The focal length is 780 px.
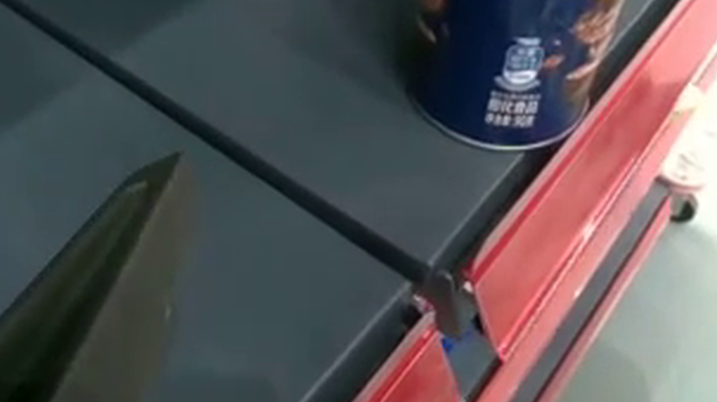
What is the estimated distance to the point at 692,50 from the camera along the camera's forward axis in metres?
0.332

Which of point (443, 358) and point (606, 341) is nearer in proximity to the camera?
point (443, 358)

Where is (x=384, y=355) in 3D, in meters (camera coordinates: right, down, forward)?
(0.008, 0.045, 0.224)

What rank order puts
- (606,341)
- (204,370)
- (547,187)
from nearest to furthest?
(204,370) → (547,187) → (606,341)

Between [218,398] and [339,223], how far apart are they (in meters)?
0.065

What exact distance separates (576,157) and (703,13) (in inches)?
4.71

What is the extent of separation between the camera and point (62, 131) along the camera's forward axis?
0.260m

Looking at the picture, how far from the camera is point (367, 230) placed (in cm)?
24.0

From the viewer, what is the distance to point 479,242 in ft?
0.799

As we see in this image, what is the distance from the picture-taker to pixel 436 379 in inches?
9.53

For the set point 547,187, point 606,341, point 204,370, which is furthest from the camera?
point 606,341

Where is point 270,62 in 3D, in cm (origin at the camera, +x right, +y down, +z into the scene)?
(-3.0, -4.8, 28.2)

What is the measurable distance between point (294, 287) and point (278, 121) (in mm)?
64

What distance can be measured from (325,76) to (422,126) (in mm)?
40

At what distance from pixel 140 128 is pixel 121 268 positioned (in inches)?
6.55

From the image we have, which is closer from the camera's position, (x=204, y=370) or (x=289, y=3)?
(x=204, y=370)

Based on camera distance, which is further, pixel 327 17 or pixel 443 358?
pixel 327 17

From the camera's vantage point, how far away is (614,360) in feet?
4.002

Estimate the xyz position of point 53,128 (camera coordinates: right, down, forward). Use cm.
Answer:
(-9.5, -2.2, 26.0)

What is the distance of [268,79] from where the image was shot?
0.909ft

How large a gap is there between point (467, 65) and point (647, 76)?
0.327ft

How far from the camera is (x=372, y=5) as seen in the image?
304 millimetres

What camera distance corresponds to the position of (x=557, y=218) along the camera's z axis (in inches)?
10.83
